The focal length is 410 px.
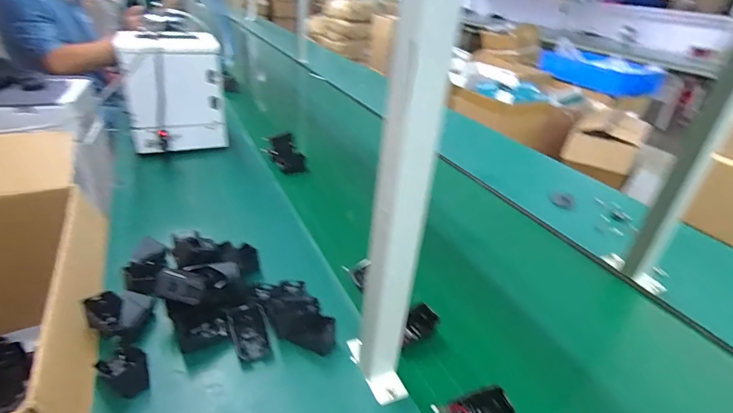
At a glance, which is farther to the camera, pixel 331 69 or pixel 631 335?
pixel 331 69

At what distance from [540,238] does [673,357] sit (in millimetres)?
303

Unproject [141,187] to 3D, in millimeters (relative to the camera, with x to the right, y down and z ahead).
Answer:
(-524, -43, 949)

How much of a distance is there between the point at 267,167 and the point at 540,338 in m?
0.736

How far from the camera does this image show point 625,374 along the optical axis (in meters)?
0.754

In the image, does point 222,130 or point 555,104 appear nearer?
point 222,130

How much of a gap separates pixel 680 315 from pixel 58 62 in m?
1.510

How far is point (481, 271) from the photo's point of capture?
34.45 inches

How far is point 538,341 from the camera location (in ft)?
2.716

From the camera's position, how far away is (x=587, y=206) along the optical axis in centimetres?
104.7

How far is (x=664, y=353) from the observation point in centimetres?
73.5

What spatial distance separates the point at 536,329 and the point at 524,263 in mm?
134

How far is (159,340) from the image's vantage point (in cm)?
56.0

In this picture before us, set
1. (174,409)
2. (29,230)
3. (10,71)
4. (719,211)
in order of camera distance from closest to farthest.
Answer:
1. (174,409)
2. (29,230)
3. (10,71)
4. (719,211)

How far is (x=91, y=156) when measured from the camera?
92.9cm

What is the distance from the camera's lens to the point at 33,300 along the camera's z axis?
72.3 centimetres

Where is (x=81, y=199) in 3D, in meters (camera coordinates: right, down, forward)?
(-0.484, -0.012, 0.692)

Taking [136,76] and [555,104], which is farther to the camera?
[555,104]

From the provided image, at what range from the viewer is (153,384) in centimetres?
47.8

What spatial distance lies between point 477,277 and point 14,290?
859 millimetres

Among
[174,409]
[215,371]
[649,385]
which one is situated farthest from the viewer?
[649,385]

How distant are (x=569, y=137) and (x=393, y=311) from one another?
2.065 metres

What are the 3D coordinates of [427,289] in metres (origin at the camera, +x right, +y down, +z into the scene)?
(0.131, 0.180, 0.885)
